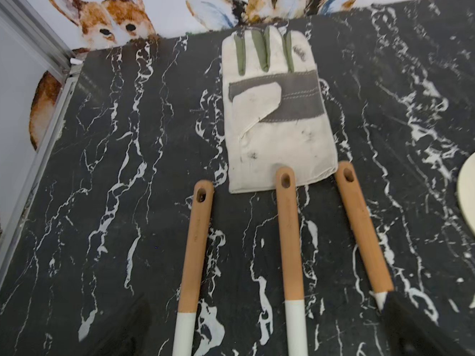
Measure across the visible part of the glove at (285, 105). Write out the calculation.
Real size ≈ 12.8 cm
Endpoints: (224, 112), (322, 102)
Size in pixels = √((322 - 224)² + (112 - 102)²) = 99 px
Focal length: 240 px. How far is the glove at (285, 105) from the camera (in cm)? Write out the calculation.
Depth = focal length · real size / size in pixels = 240 · 12.8 / 99 = 31.0 cm
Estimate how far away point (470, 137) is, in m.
0.27
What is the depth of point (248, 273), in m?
0.24
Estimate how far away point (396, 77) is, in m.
0.32
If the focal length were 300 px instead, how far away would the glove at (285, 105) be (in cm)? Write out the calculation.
Depth = focal length · real size / size in pixels = 300 · 12.8 / 99 = 38.8 cm
